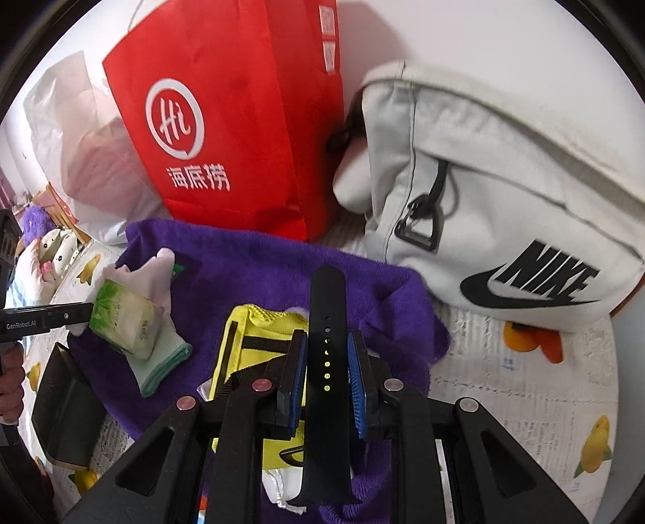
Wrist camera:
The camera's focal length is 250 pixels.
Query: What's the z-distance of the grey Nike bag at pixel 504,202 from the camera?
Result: 12.0 cm
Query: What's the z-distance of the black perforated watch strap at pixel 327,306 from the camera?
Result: 13.3 cm
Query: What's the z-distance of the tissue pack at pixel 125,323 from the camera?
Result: 16.1 cm
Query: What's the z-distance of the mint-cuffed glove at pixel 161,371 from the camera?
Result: 17.0 cm
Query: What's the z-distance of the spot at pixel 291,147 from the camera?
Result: 16.0 cm
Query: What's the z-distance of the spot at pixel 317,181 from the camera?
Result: 20.9 cm
